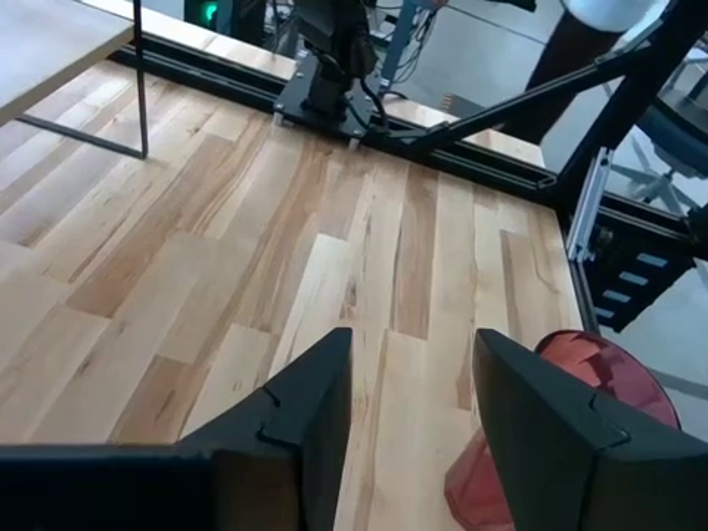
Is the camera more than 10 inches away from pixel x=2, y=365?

yes

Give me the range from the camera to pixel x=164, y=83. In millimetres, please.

Pixel x=164, y=83 sits about 647 millimetres away.

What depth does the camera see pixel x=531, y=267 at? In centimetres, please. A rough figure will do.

Close to 58 centimetres.

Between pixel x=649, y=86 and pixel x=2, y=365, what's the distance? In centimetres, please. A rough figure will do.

~70 centimetres

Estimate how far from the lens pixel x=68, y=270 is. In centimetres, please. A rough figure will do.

Its depth is about 41 centimetres.

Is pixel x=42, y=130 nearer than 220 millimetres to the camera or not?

no

